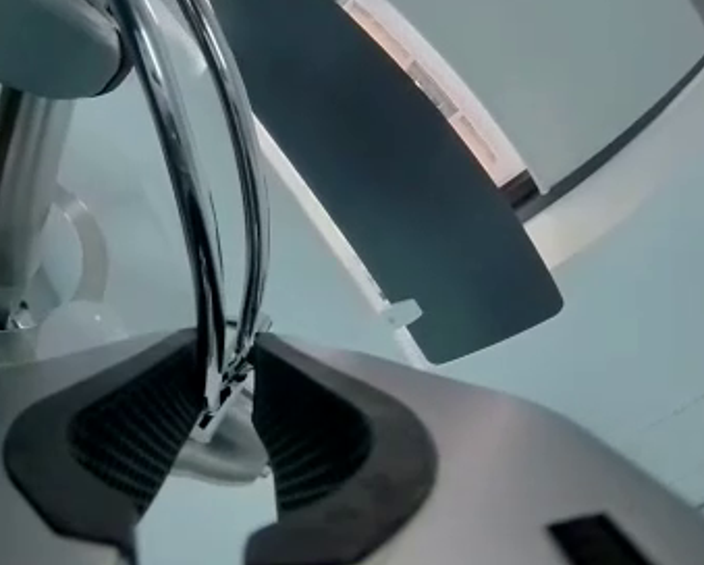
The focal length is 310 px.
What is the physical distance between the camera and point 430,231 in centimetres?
49.3

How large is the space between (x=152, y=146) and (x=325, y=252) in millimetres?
309

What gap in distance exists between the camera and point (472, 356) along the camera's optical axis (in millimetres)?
632

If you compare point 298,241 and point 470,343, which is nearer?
point 298,241

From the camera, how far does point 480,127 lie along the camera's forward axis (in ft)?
2.393

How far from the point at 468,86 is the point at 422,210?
0.356 m

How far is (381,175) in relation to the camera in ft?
1.559

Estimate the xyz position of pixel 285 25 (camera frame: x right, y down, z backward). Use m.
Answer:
(-0.080, -0.411, -0.395)

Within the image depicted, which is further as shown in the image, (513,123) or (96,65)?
(513,123)

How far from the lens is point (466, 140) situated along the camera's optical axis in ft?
2.491

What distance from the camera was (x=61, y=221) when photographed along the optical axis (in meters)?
0.176

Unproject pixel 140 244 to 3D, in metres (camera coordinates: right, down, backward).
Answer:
(-0.191, -0.026, -0.245)

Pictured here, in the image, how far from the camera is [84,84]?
0.153 feet

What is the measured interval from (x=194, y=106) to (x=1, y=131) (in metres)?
0.414

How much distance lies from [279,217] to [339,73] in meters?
0.242

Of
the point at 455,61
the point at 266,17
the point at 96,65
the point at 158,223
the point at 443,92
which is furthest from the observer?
the point at 443,92

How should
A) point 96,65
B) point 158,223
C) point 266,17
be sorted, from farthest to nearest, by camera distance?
point 266,17 → point 158,223 → point 96,65

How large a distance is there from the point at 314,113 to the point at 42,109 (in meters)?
0.452

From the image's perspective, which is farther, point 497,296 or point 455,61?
point 455,61

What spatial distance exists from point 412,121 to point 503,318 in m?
0.326

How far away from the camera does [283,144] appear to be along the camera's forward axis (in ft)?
1.633

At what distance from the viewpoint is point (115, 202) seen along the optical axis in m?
0.234

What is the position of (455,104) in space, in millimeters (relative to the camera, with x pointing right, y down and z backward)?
(281, -408, -718)
